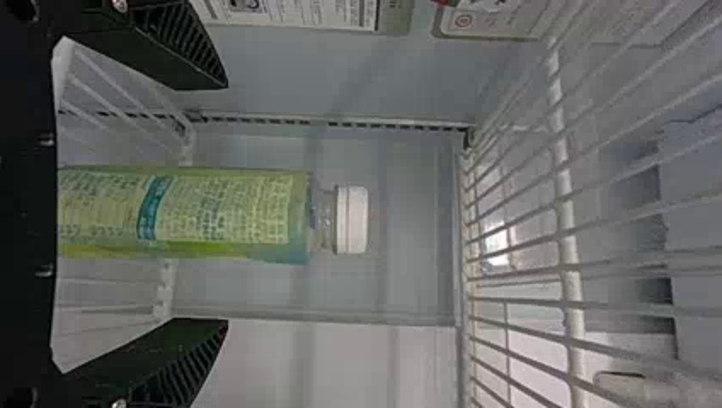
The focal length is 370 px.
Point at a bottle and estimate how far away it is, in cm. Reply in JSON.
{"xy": [137, 211], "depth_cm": 19.3}
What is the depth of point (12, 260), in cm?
7.1
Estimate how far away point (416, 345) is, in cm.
33.5
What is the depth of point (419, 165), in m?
0.386
